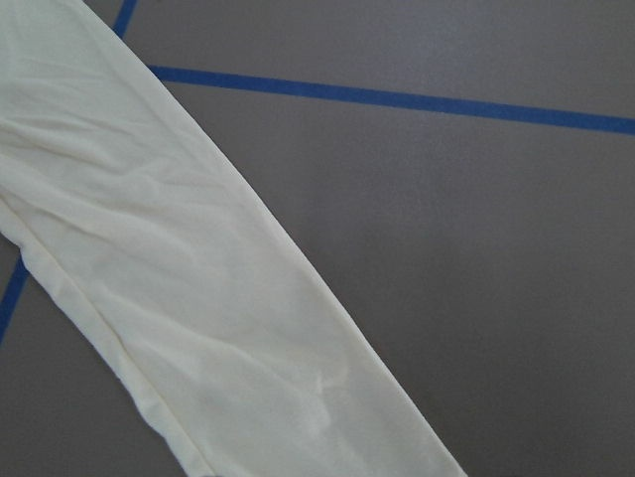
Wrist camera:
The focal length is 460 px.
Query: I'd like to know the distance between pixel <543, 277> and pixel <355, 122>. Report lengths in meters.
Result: 0.132 m
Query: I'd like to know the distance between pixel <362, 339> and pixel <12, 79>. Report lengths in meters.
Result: 0.282 m
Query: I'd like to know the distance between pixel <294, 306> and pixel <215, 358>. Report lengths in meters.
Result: 0.047 m
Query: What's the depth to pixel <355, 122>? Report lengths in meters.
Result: 0.268 m
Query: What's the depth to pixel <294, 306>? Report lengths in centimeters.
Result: 23.8 cm
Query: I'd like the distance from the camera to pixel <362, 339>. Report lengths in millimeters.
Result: 229 mm
